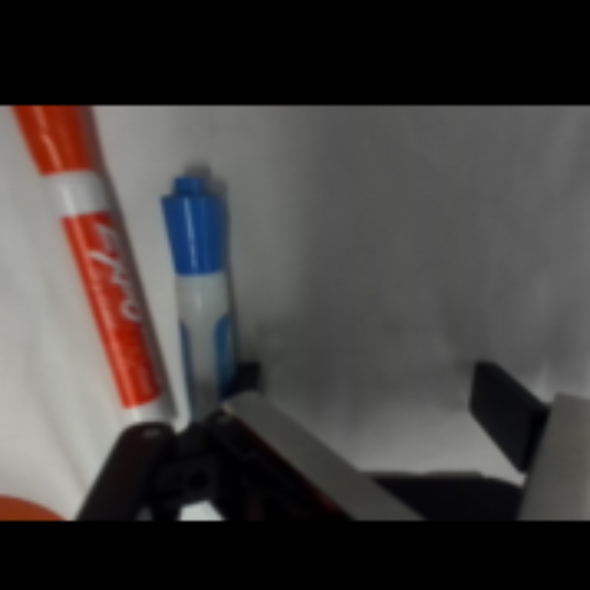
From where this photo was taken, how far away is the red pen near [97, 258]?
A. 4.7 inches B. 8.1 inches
A
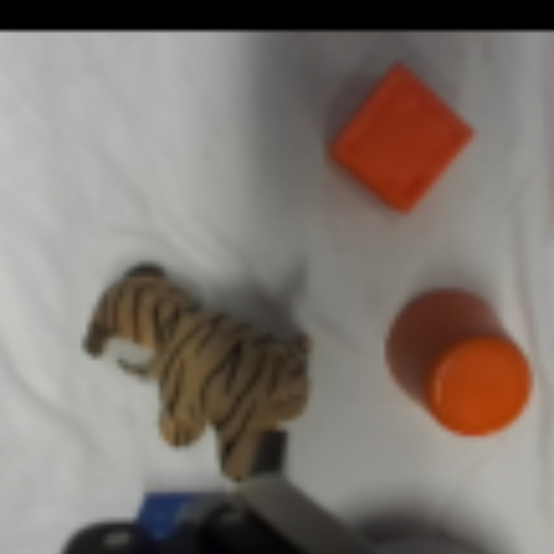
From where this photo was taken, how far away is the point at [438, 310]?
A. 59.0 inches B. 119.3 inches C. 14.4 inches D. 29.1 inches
C
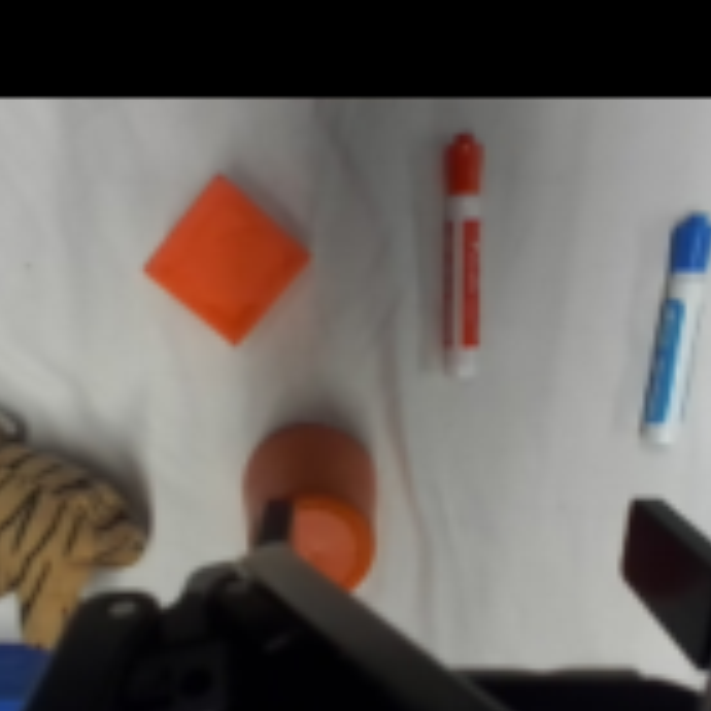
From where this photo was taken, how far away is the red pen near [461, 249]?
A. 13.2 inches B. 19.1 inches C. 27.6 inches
A
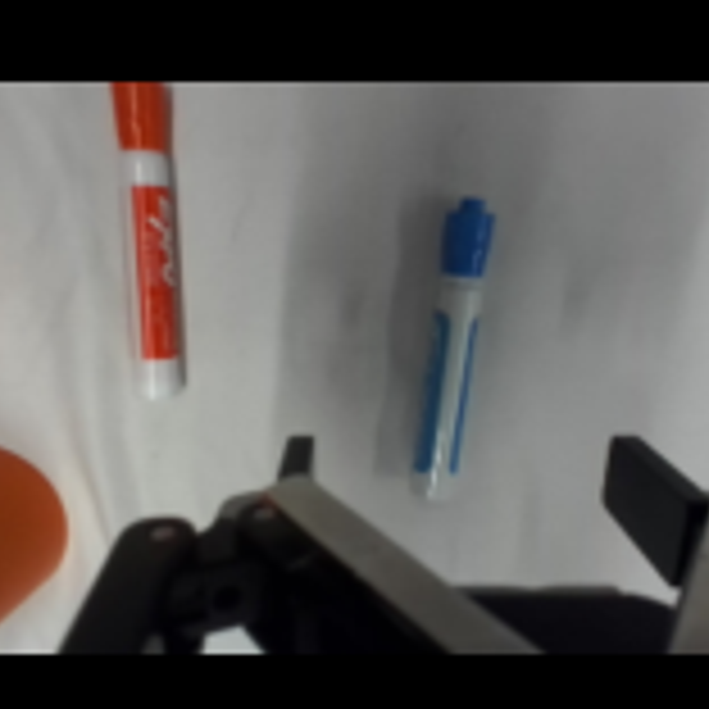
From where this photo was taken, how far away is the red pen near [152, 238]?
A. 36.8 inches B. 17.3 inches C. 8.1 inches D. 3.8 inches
C
